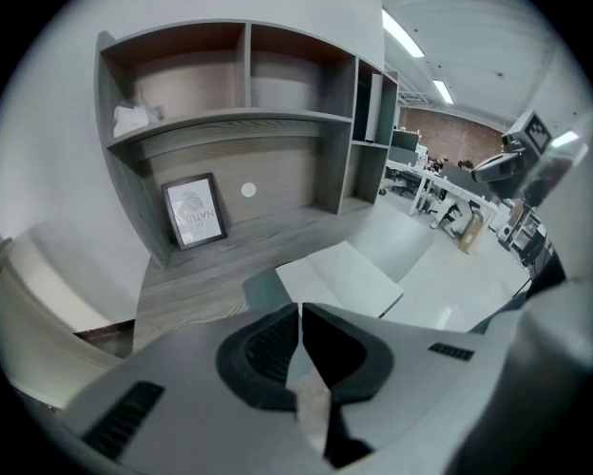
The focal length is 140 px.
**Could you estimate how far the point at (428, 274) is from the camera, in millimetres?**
Maybe 1141 millimetres.

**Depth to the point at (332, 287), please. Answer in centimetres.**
It's 29.9 centimetres away.

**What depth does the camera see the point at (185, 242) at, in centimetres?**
Roughly 37.6 centimetres.

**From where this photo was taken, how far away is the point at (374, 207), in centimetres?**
Approximately 62.5 centimetres.

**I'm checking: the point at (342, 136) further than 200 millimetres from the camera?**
yes

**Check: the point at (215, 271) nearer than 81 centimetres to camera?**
yes

